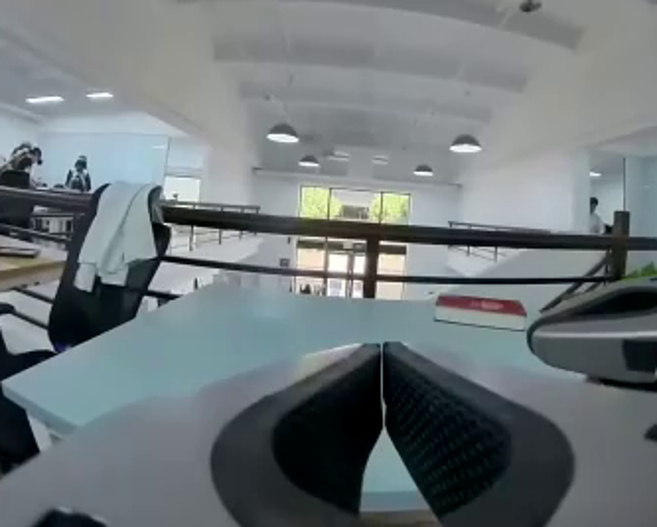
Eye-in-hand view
- z offset the point at [202, 16] from the point at [369, 225]: 2.21 metres
- direct distance the table at [208, 350]–the point at [365, 111]: 5.97 metres
- camera-to-table at [208, 350] distance: 0.64 metres
- closer to viewer the point at [590, 16] vs the point at [565, 68]: the point at [590, 16]
